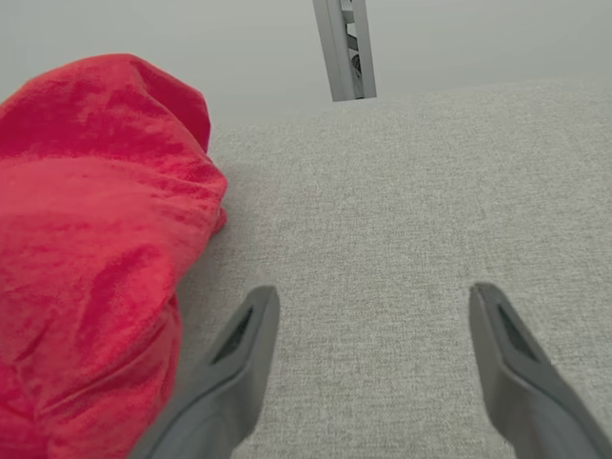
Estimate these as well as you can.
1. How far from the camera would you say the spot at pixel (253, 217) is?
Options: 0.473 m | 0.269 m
0.269 m
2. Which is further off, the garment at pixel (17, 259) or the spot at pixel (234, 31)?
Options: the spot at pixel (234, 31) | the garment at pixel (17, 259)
the spot at pixel (234, 31)
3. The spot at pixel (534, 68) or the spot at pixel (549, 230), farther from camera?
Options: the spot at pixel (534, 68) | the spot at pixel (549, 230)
the spot at pixel (534, 68)
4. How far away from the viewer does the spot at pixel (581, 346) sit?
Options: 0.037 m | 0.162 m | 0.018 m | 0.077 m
0.162 m
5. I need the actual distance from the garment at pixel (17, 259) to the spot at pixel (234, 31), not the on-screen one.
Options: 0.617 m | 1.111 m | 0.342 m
0.617 m
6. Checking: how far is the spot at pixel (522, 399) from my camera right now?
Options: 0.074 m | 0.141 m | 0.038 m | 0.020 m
0.074 m
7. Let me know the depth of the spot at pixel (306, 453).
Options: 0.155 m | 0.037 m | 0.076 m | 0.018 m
0.155 m
